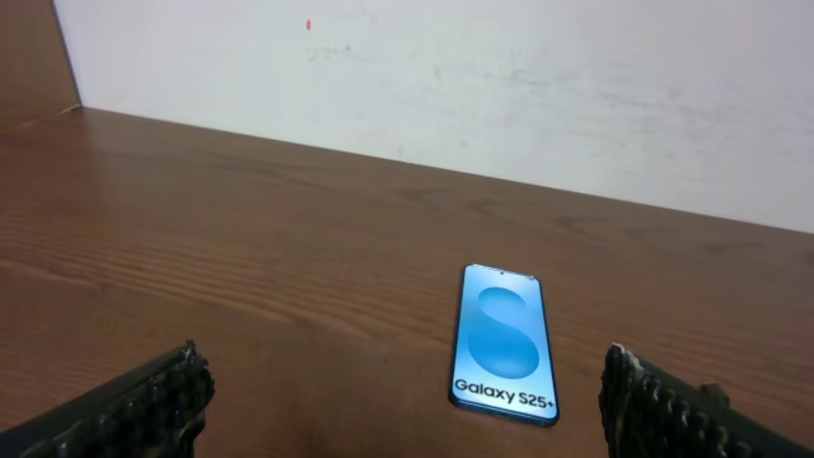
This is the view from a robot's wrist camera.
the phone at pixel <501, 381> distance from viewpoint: 295 millimeters
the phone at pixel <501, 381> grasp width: 76 millimeters
